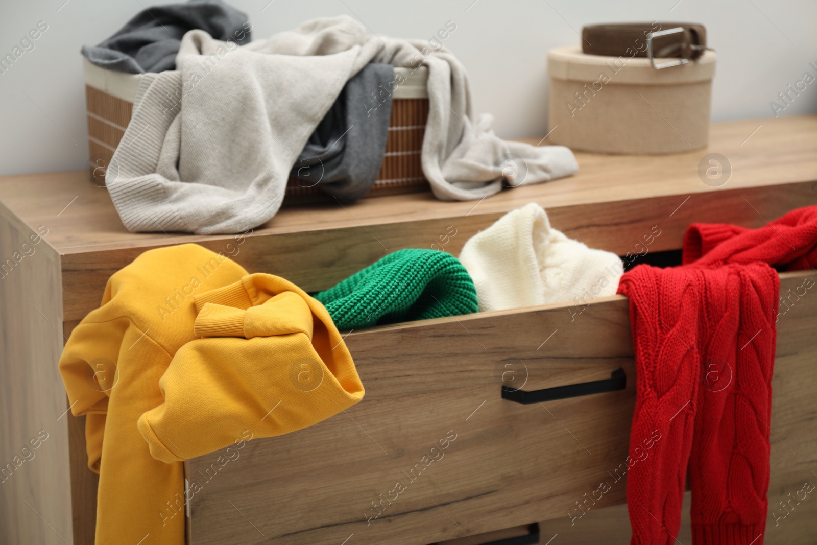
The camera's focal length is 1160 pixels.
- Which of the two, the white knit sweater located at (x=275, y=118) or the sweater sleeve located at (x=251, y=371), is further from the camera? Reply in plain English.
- Looks like the white knit sweater.
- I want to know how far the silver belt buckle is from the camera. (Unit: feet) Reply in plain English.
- Around 4.5 feet.
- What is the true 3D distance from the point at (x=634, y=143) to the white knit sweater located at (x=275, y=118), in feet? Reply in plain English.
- ~1.6 feet
